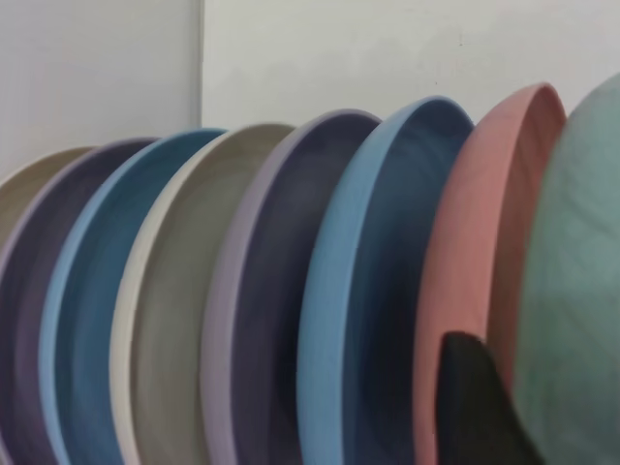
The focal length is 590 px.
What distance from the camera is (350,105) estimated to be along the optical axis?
0.423 metres

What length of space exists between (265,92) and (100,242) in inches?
9.75

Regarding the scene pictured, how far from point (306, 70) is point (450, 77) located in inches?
4.33

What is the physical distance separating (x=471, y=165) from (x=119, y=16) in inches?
13.14

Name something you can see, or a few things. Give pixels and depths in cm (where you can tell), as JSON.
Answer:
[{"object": "pink plate", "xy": [484, 223], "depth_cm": 16.3}, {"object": "green plate", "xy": [581, 291]}]

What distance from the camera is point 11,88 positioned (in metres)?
0.354

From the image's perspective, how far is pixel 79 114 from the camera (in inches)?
15.57

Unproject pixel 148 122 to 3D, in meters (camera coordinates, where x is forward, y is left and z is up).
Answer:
(0.445, 0.125, 0.088)

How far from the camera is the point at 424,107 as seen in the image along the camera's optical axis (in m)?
0.253

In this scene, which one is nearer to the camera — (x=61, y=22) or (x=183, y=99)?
(x=61, y=22)

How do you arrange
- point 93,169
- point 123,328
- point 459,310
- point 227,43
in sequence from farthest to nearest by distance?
point 227,43 → point 93,169 → point 123,328 → point 459,310

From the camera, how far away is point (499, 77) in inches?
14.32

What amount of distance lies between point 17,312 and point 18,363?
21mm

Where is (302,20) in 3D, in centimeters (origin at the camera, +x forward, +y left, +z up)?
(44.0, 1.0, 16.2)

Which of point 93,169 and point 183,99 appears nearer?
point 93,169

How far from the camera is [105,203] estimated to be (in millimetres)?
243

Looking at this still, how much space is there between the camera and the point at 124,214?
0.826 ft

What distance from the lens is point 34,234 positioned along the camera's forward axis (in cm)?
26.1
